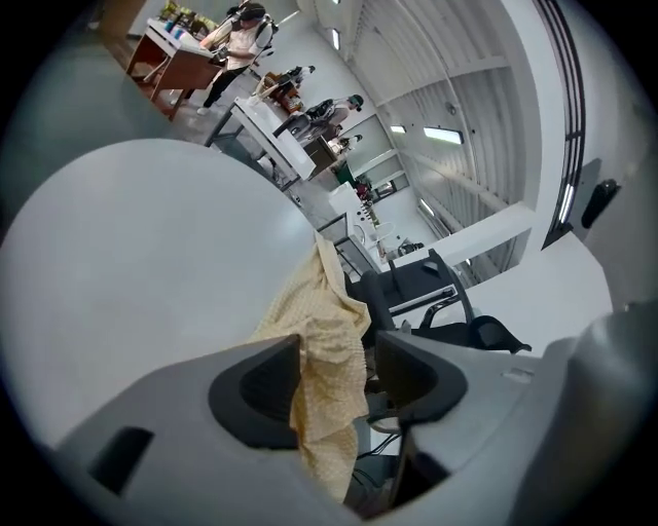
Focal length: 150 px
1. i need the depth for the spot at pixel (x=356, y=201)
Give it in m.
3.670 m
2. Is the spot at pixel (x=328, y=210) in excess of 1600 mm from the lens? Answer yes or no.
yes
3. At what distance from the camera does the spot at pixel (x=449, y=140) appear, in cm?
170.8 cm
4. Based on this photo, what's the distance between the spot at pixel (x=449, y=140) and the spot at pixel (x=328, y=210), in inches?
103.5 in
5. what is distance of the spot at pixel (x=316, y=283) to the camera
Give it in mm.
251 mm
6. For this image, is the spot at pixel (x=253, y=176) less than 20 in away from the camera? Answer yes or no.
yes
